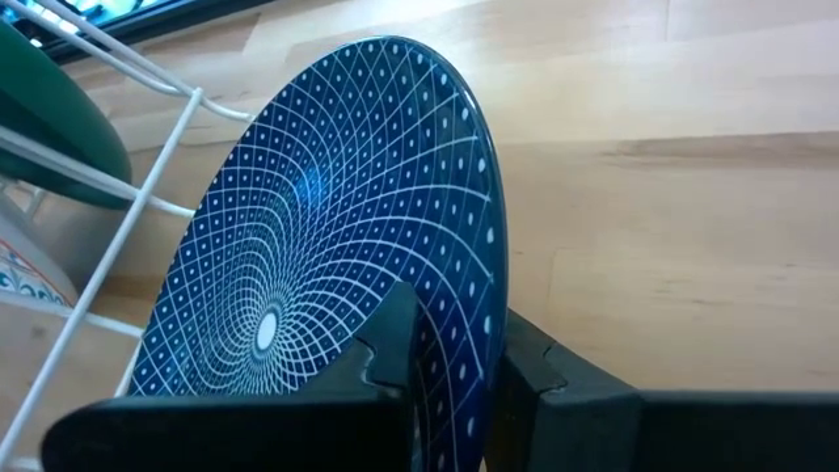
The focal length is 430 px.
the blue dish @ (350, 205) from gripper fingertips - 51 mm
